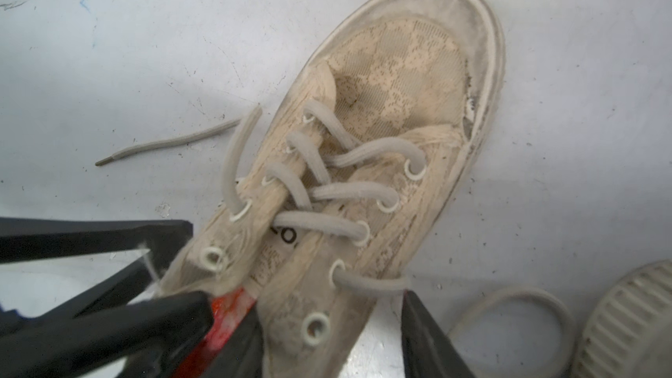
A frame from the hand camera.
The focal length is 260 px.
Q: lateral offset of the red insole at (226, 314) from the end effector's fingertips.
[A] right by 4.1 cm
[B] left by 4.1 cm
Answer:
[B] left by 4.1 cm
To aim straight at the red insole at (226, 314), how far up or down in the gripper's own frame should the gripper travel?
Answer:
Down by 0.2 cm.
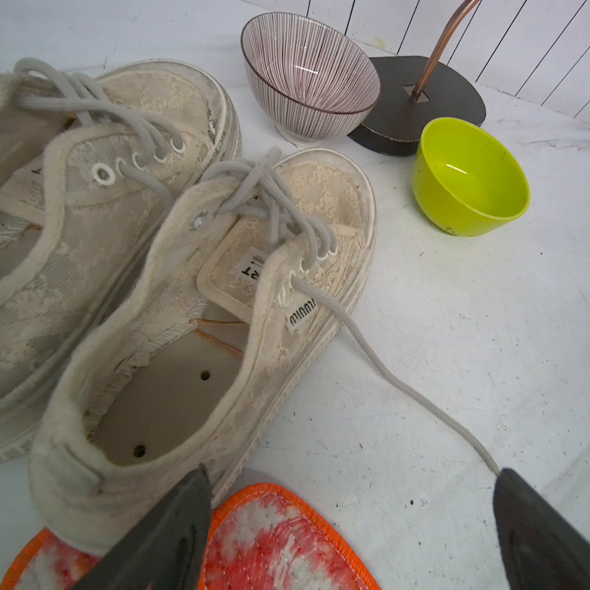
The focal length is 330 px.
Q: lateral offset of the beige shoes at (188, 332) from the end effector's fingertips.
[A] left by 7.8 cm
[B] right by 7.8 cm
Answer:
[A] left by 7.8 cm
